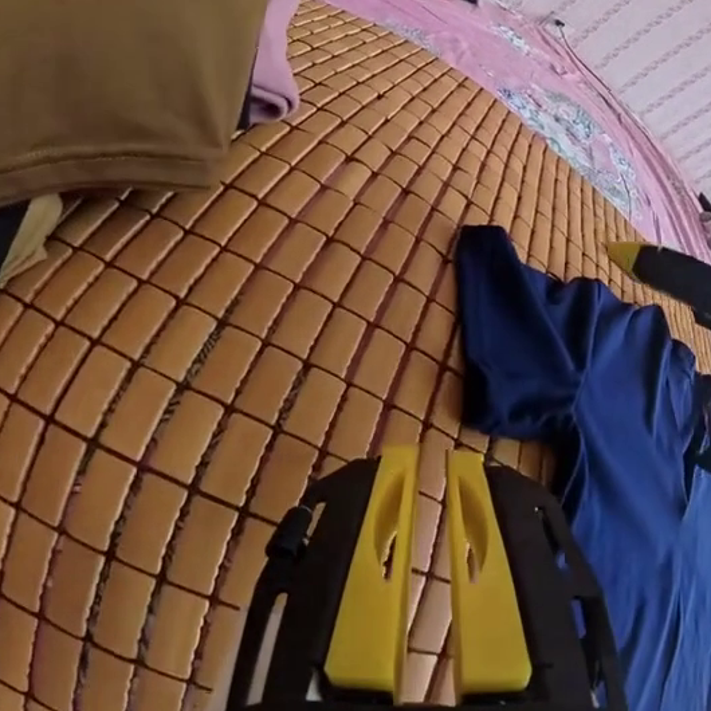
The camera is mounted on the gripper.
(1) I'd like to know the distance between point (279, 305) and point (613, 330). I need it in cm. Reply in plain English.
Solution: Between point (279, 305) and point (613, 330), the distance is 28.2 centimetres.
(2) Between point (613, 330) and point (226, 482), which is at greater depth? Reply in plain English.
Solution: Of the two, point (613, 330) and point (226, 482), the farther is point (613, 330).
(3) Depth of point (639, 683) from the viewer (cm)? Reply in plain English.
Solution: Point (639, 683) sits 15.7 centimetres from the camera.
